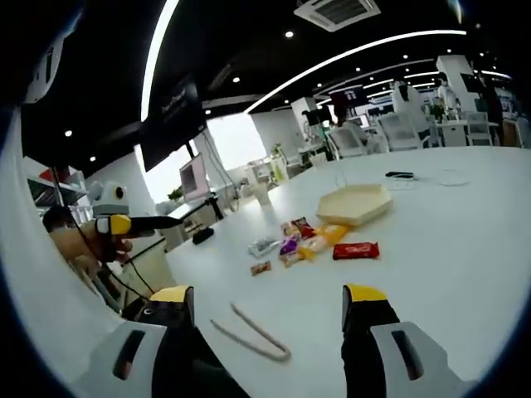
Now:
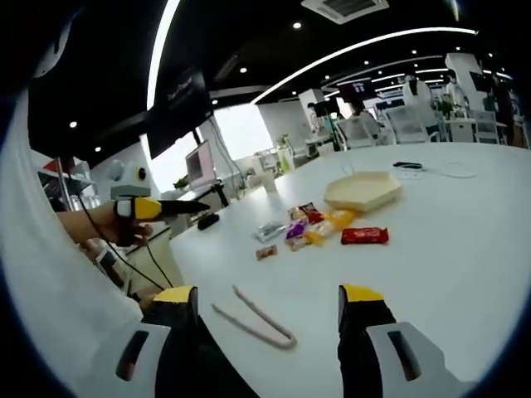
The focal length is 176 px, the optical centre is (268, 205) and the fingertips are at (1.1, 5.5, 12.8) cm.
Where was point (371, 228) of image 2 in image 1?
[362, 243]
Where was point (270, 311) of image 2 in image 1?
[266, 326]
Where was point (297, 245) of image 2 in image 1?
[290, 261]
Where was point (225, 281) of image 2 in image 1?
[222, 297]
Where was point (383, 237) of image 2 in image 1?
[374, 252]
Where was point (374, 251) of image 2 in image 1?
[366, 265]
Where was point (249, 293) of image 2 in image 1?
[246, 309]
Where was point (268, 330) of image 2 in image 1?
[265, 344]
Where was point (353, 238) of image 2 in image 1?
[344, 253]
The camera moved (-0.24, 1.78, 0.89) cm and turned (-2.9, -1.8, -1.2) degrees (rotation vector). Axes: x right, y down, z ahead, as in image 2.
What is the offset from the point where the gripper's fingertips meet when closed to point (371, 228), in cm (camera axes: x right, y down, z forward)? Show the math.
Match in image 1: (362, 243)
Lens distortion: too large to triangulate
Depth by eye ~ 26.4 cm
Right of the camera ~ 17.6 cm
Down from the camera ~ 3.9 cm
From the fingertips = (right, down, depth) - fingertips = (17.6, 3.9, 26.4) - (1.1, 5.5, 12.8) = (16.5, -1.6, 13.6) cm
Is that point where the fingertips would close? no
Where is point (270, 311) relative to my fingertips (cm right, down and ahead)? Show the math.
Match in image 1: (266, 326)
Lens distortion: too large to triangulate
Depth by eye ~ 20.7 cm
Right of the camera ~ 0.1 cm
Down from the camera ~ 14.3 cm
From the fingertips = (right, down, depth) - fingertips = (0.1, 14.3, 20.7) - (1.1, 5.5, 12.8) = (-1.0, 8.8, 7.9) cm
Is that point where the fingertips would close? no
